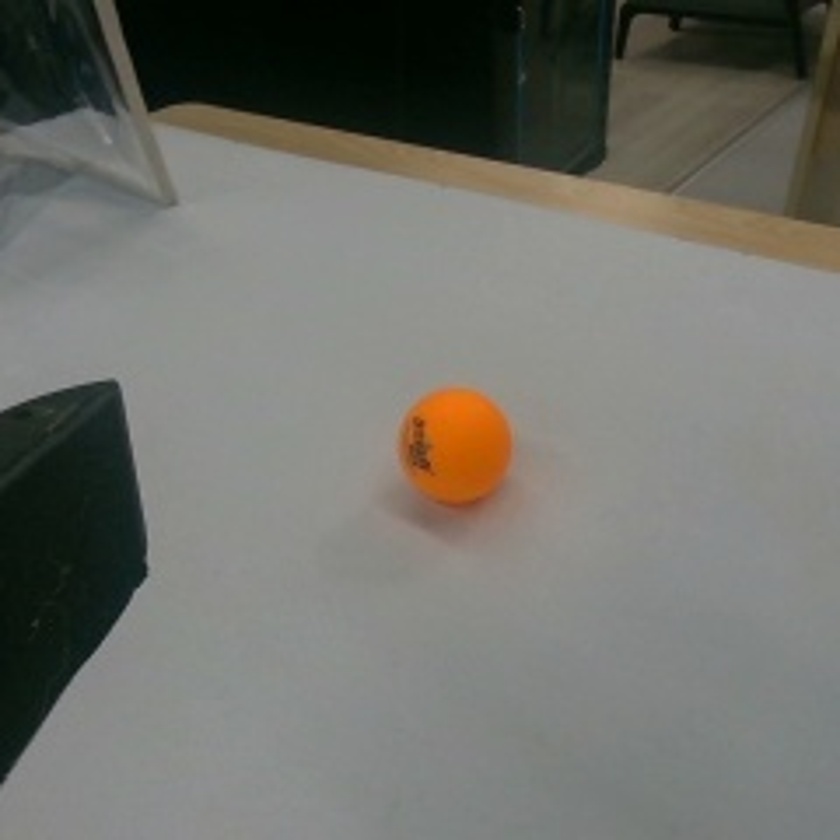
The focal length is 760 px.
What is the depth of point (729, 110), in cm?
265.7
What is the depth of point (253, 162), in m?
0.558
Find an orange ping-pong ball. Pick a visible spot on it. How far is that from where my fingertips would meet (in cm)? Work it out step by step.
Where the fingertips would meet: at (520, 464), depth ~ 11.2 cm
Orange ping-pong ball: at (453, 446), depth ~ 25.1 cm
Ahead = object depth - fingertip depth = 25.1 - 11.2 = 13.9 cm
Right of the fingertips ~ -1.1 cm
Down from the fingertips ~ 0.2 cm
Distance = sqrt(ahead**2 + right**2 + down**2) = sqrt(13.9**2 + (-1.1)**2 + 0.2**2) = 13.9 cm
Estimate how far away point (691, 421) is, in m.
0.304
